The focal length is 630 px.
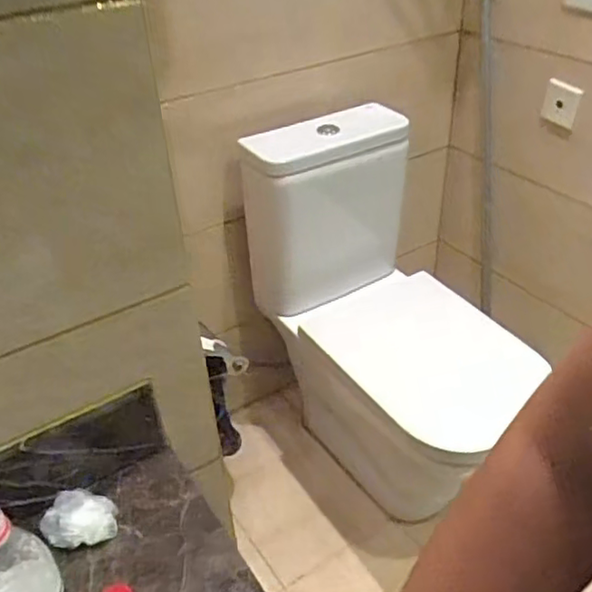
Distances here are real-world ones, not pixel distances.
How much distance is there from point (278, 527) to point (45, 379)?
0.882m

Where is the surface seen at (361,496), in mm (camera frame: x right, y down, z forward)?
(161, 491, 1545)

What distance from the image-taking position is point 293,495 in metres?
1.486

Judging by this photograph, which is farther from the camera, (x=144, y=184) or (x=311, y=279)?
(x=311, y=279)

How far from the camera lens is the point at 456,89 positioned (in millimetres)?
1582

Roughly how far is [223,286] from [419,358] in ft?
1.729

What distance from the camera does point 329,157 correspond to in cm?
125.0

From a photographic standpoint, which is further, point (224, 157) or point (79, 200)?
point (224, 157)

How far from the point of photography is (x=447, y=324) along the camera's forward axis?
1.329 metres

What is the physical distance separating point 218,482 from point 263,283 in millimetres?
731

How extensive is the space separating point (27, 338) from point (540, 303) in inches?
51.11

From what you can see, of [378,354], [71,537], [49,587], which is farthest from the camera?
[378,354]

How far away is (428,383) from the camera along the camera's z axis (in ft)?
4.139

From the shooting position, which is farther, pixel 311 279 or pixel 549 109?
pixel 311 279

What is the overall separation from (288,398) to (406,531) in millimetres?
457

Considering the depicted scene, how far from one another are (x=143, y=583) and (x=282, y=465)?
959mm

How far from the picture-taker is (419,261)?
1.886 meters

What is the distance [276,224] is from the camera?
1.375 m

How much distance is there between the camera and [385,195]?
1.402m

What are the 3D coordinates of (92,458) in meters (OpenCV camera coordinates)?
(-0.238, 0.190, 0.739)

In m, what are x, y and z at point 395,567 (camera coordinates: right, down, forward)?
(0.213, 0.581, 1.353)

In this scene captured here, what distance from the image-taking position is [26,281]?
1.989 ft

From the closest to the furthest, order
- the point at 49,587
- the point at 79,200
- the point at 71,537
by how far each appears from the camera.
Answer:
the point at 49,587, the point at 79,200, the point at 71,537
